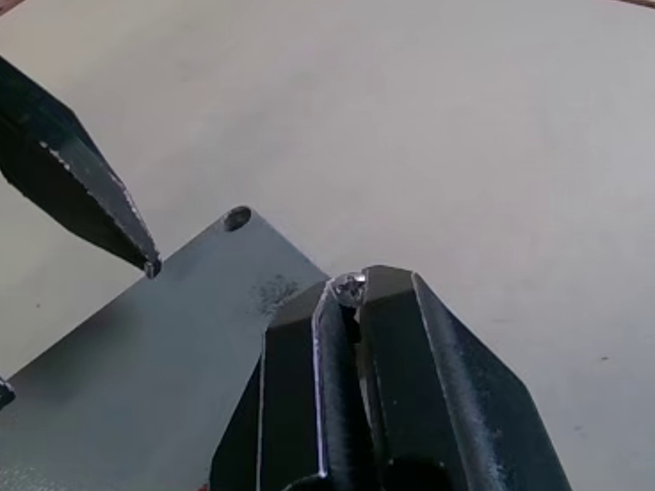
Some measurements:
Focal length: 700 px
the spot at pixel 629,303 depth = 0.167 meters.
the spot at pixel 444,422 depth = 0.064 meters.
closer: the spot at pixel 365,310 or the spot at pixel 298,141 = The spot at pixel 365,310.
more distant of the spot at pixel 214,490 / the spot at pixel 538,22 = The spot at pixel 538,22.
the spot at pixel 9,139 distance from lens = 0.159 meters.
